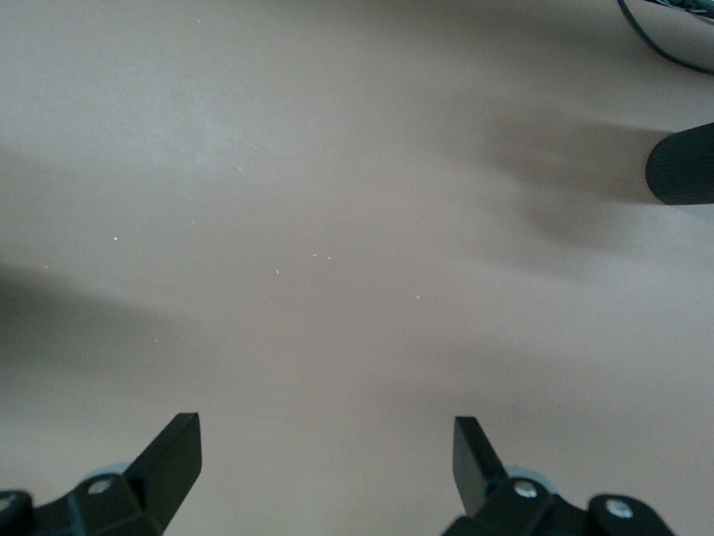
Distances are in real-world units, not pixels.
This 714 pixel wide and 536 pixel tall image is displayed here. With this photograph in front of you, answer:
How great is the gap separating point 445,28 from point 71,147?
0.506 meters

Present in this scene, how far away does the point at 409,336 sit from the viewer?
593mm

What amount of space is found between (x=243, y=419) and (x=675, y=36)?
76.5cm

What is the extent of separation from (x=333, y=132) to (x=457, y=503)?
0.551 meters

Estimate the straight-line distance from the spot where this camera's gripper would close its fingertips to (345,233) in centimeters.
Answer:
42.5

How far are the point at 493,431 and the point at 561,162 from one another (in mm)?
382

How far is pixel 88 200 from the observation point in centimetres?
56.4

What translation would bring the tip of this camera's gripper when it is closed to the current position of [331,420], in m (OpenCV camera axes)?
(-0.028, 0.152, 0.442)

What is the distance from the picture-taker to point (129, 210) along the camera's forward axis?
0.567 meters

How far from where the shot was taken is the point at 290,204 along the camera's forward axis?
569 mm

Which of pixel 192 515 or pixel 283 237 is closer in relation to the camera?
pixel 283 237

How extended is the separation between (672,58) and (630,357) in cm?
40.0

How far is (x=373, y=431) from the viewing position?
60.9 cm

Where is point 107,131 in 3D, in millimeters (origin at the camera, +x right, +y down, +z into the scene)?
(-327, -179, 554)

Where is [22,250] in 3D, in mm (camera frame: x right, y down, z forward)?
(-450, -25, 571)

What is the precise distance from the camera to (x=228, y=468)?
613 millimetres

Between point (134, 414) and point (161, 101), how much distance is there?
1.403 feet

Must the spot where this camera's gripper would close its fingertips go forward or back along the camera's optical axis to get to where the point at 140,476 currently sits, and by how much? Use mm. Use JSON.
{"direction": "back", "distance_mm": 50}

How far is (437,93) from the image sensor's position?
0.555 m

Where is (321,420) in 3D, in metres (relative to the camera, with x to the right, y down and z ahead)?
(-0.053, 0.212, 0.606)

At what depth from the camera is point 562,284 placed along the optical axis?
0.588 meters

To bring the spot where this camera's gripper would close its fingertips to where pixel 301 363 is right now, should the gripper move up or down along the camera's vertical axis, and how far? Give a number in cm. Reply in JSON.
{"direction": "down", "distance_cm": 6.9}

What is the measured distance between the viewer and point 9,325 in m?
0.582
